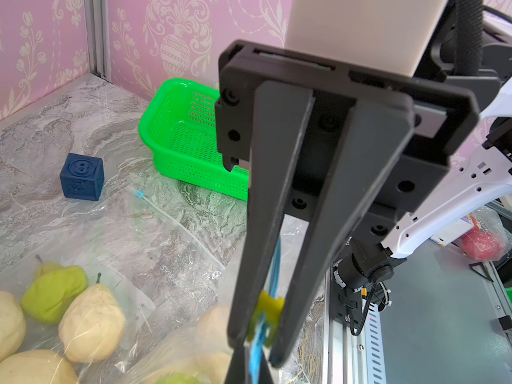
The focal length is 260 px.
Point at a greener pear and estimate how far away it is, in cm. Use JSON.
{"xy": [54, 288], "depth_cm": 32.1}
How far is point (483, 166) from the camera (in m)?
0.34
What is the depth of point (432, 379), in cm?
50.2
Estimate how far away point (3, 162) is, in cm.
45.5
